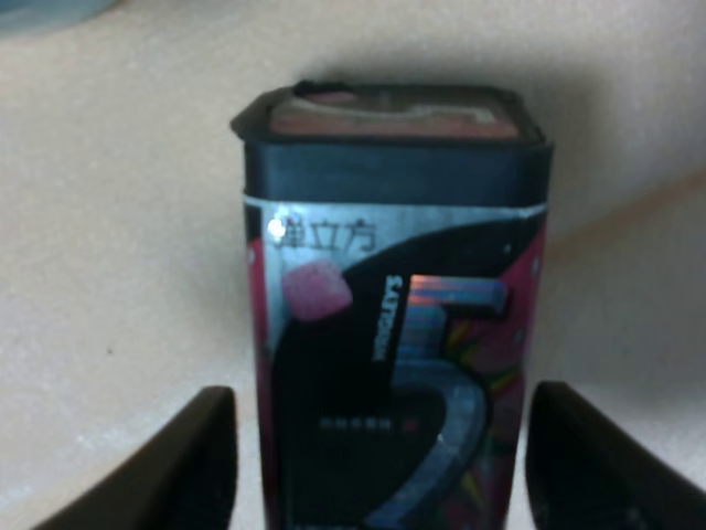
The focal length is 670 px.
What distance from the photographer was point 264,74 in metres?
0.13

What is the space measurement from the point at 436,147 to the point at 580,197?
0.187ft

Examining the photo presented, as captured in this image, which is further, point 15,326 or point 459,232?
point 15,326

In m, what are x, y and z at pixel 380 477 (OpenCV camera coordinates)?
(0.003, 0.034, 0.109)

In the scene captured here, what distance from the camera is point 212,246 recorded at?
14.1cm

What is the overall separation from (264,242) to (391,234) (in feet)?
0.06

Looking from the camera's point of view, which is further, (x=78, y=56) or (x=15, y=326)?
(x=15, y=326)

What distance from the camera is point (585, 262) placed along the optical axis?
13.9cm

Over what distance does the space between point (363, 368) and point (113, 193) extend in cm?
7.0

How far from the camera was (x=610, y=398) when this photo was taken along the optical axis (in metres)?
0.15

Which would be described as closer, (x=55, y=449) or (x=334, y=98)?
(x=334, y=98)

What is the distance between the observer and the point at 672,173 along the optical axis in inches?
5.13

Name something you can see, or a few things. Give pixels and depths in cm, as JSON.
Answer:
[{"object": "small black box", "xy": [392, 332], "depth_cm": 9.8}]

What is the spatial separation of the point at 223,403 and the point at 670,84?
0.10 m

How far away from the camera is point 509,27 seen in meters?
0.12

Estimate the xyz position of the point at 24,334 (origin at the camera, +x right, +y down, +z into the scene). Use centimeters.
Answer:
(-7.6, 1.5, 15.3)

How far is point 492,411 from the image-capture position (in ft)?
0.34

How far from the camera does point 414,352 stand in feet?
0.33
